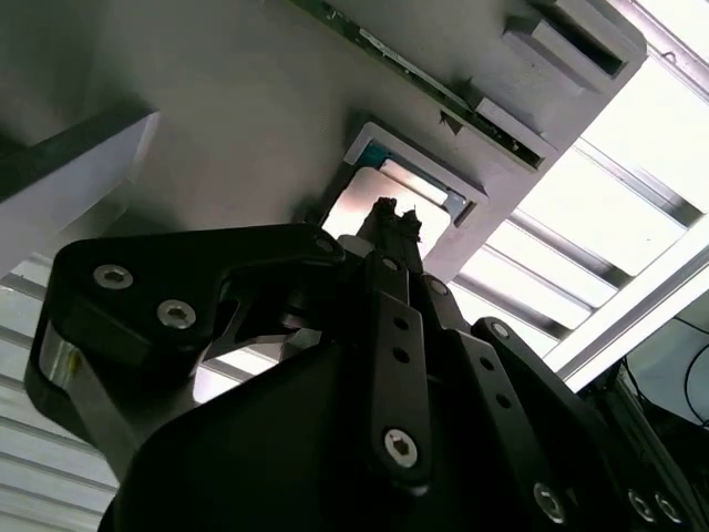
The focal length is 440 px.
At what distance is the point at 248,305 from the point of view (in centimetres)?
10.3

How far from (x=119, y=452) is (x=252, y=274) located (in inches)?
1.70

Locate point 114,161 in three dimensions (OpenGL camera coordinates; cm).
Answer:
(-8.4, 3.6, -15.3)

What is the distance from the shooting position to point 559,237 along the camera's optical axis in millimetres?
202

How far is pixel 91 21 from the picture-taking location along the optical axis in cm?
15.1

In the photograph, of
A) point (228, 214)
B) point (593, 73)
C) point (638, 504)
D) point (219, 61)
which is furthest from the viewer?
point (228, 214)

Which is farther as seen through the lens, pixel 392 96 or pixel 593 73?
pixel 392 96

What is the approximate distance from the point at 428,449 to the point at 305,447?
0.72 inches

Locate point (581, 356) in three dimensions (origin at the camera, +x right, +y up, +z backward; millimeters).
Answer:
(126, -51, -241)

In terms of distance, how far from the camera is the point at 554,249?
0.205 metres

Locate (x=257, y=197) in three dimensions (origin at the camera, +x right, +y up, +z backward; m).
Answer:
(-0.040, 0.028, -0.185)

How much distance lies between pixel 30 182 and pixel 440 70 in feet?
0.431

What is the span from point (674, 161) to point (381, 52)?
5.26 inches

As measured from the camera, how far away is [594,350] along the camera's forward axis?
0.238 m

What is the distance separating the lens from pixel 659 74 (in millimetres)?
163

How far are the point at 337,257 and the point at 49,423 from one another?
271 millimetres

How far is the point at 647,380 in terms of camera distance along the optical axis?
124.3cm

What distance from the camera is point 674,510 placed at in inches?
3.11

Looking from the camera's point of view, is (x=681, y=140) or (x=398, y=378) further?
(x=681, y=140)

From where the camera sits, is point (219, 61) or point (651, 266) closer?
point (219, 61)

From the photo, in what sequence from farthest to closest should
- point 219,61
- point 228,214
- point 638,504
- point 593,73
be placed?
point 228,214 → point 219,61 → point 593,73 → point 638,504

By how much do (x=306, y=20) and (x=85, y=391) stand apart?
0.437 ft

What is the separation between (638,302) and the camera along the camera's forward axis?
22.0cm
